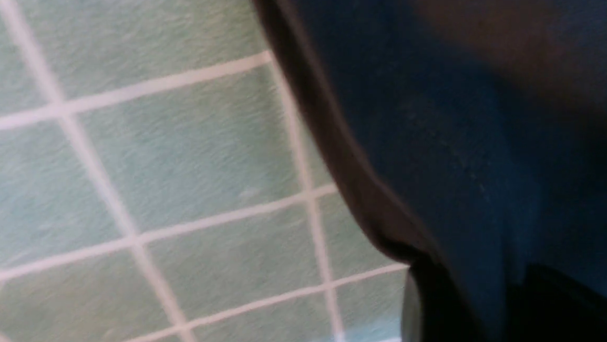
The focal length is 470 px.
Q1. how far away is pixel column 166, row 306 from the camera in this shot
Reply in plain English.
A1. From where the picture was taken, pixel column 166, row 306 is about 5.3 in away.

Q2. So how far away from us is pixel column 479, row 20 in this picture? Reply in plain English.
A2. In camera coordinates, pixel column 479, row 20 has a depth of 4.0 in.

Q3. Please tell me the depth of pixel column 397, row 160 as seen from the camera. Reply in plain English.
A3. The estimated depth of pixel column 397, row 160 from the camera is 4.4 in.

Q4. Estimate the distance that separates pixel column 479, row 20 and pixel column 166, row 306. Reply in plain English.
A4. In the real scene, pixel column 479, row 20 and pixel column 166, row 306 are separated by 4.3 in, point to point.

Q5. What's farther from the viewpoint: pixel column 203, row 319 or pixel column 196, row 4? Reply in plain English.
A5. For pixel column 203, row 319 versus pixel column 196, row 4, the deeper object is pixel column 203, row 319.

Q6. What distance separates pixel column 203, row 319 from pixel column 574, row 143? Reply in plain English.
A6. The real-world distance between pixel column 203, row 319 and pixel column 574, row 143 is approximately 4.4 in.

